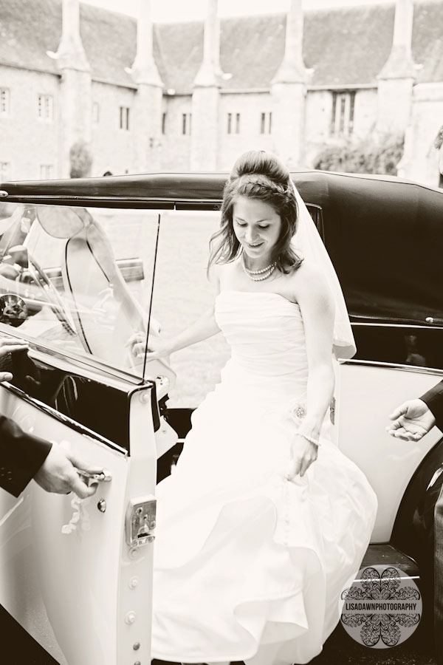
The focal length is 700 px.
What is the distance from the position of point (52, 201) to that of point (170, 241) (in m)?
0.71

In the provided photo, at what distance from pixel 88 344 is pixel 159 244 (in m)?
0.46

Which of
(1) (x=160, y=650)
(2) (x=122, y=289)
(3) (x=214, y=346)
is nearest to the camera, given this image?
(1) (x=160, y=650)

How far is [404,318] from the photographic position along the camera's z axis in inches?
131

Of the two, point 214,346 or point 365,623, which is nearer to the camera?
point 365,623

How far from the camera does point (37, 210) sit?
122 inches

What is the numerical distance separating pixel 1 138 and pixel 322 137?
61.5 feet

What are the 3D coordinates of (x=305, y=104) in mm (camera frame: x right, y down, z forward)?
(5113, -13896, 42656)

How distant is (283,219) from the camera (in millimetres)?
2518

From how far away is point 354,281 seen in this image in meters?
3.28

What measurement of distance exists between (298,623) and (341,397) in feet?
4.03

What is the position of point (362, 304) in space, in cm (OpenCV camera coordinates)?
(66, -13, 328)

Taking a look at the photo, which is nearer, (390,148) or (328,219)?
(328,219)

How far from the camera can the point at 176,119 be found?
46.3 meters

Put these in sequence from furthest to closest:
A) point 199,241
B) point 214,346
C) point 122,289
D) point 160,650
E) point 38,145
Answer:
point 38,145
point 214,346
point 199,241
point 122,289
point 160,650

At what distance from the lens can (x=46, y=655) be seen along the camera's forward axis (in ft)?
9.49

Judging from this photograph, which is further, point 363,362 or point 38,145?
point 38,145

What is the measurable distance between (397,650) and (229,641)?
3.83 feet

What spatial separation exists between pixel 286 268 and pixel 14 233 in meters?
1.34

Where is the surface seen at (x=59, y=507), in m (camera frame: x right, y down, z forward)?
(-0.48, 0.52, 2.05)

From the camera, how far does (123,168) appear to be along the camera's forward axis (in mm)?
45562

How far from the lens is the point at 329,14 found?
45.8 metres

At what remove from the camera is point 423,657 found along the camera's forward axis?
3.01m
